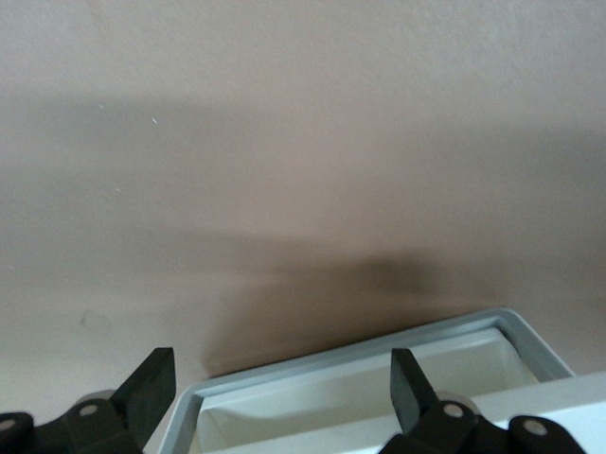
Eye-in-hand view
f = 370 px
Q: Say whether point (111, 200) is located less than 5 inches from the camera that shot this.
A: No.
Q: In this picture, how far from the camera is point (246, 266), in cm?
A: About 28.5 centimetres.
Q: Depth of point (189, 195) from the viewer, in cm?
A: About 26.3 centimetres.
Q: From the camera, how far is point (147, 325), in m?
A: About 0.311 metres.
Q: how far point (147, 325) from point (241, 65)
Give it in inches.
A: About 8.8 inches.
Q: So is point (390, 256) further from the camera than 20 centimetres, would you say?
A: Yes.
